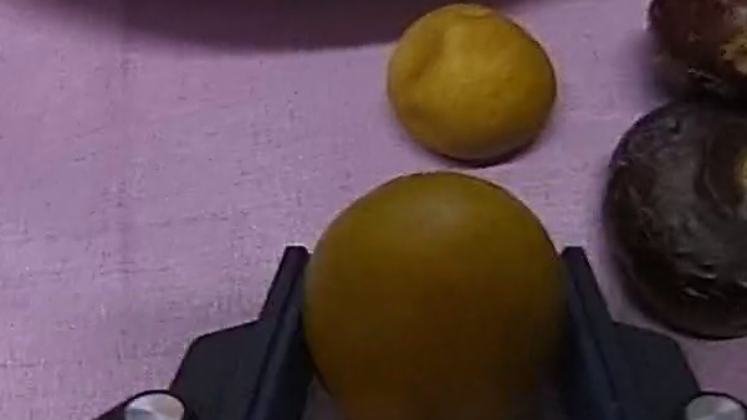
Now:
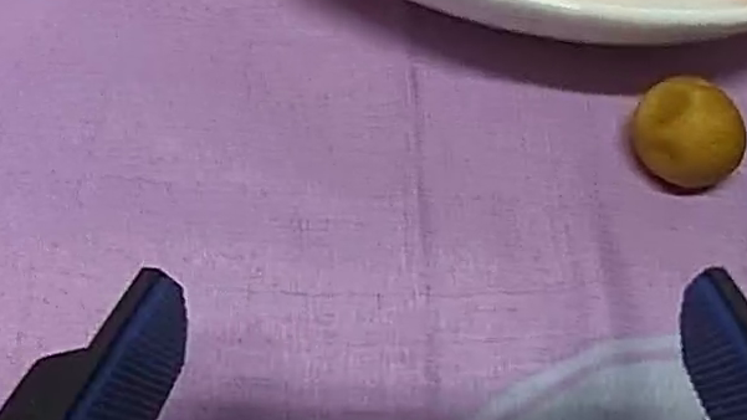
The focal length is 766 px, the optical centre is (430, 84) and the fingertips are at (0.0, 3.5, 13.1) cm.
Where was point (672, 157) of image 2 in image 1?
[431, 123]
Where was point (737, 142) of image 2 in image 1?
[533, 84]
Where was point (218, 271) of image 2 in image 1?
out of view
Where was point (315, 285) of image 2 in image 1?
[14, 354]
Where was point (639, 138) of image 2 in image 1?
[397, 102]
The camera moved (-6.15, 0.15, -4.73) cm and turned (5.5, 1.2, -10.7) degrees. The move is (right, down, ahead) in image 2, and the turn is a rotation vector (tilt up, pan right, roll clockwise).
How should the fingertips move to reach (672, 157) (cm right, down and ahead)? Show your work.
In image 1: (431, 123)
Lens distortion: small
With the camera's turn undone = (431, 123) rotated by (-5.5, -1.2, 10.7) degrees = (401, 195)
Parallax in x = 401 - 672 = -271 px
Pixels from centre = 401 - 430 = -29 px
Depth = (focal length · move right - pixels from centre · move ahead) / parallax = (766 · (-6.15) - (-29) · (-4.73)) / (-271) = (-4710.9 - 137.17) / (-271) = -4848.07 / (-271) = 17.9 cm
Right of the camera ≈ 5.9 cm
Down from the camera ≈ 1.8 cm
Offset = (right, down, depth) - fingertips = (5.9, 1.8, 17.9) - (0.0, 3.5, 13.1) = (5.9, -1.7, 4.8) cm
Would the fingertips close on that exact spot? no
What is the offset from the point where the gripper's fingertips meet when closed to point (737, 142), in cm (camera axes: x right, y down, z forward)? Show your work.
In image 1: (533, 84)
Lens distortion: too large to triangulate
Estimated depth ≈ 17.6 cm
Right of the camera ≈ 7.5 cm
Down from the camera ≈ 1.4 cm
Offset = (right, down, depth) - fingertips = (7.5, 1.4, 17.6) - (0.0, 3.5, 13.1) = (7.5, -2.1, 4.5) cm
Would the fingertips close on that exact spot? no
